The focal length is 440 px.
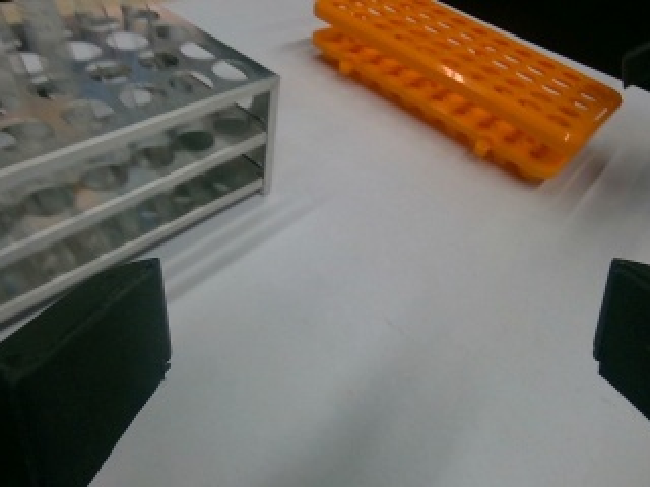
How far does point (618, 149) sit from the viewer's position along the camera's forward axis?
1.242ft

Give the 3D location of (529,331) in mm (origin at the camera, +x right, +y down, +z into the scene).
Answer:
(107, 46, 227)

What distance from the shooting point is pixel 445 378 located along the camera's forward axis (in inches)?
7.89

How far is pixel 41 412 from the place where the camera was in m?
0.057

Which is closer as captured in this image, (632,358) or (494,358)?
(632,358)

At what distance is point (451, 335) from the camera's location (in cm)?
21.7

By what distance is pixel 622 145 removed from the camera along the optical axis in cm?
38.6

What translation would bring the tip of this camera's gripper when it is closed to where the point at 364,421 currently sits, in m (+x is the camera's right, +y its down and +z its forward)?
(0.003, 0.066, 0.068)

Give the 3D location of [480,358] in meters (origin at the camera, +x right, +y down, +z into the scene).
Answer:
(0.075, 0.056, 0.211)

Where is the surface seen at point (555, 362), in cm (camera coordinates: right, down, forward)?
(11.6, 6.0, 21.7)

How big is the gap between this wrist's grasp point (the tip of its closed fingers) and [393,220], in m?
0.160

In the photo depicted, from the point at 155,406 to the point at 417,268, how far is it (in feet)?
0.478

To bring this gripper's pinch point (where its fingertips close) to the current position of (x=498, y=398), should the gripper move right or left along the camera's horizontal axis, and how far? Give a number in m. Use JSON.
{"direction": "right", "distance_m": 0.065}

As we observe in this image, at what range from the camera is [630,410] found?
20.3cm

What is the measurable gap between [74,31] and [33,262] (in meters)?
0.114

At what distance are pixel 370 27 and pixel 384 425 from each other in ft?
0.972

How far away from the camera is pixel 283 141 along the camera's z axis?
12.01 inches

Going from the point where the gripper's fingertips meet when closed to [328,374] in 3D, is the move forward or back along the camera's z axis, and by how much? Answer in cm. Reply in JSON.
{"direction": "forward", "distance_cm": 8.0}

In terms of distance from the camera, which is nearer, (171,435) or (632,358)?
(632,358)

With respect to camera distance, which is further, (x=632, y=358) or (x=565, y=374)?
(x=565, y=374)

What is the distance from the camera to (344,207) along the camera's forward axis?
0.269 metres

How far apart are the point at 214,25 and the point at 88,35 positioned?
22.8 centimetres

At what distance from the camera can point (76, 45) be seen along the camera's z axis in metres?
0.203

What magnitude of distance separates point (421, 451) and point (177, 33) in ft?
0.758

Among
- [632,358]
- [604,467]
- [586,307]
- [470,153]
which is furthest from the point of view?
[470,153]

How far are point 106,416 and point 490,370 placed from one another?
181 millimetres

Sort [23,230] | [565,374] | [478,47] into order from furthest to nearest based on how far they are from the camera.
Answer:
1. [478,47]
2. [565,374]
3. [23,230]
